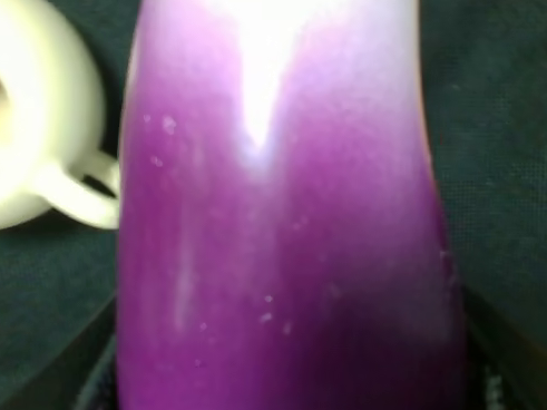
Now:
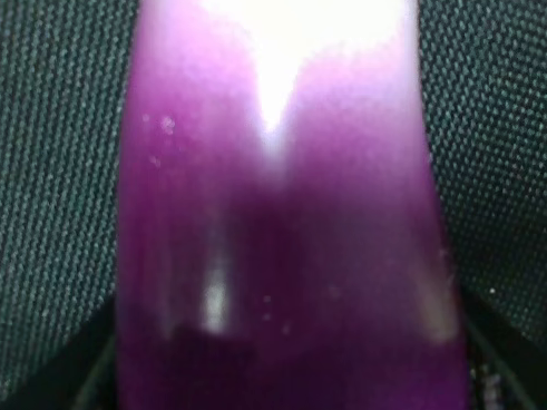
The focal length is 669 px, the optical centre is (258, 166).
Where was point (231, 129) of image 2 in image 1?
moved
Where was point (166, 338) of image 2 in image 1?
moved
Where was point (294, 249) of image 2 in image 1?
moved
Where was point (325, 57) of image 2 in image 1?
moved
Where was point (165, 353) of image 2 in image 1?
moved
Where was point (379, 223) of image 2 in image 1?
moved
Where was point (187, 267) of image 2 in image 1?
moved
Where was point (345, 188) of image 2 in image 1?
moved
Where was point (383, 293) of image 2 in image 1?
moved
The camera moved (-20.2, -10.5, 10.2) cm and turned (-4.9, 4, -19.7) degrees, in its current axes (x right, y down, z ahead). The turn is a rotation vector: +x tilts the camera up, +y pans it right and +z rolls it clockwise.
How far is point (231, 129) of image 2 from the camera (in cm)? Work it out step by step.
Match in image 1: it moved, so can't triangulate
Depth by eye ≈ 7.5 cm
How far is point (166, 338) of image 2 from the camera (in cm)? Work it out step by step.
Match in image 1: it moved, so can't triangulate
Depth by eye ≈ 7.6 cm
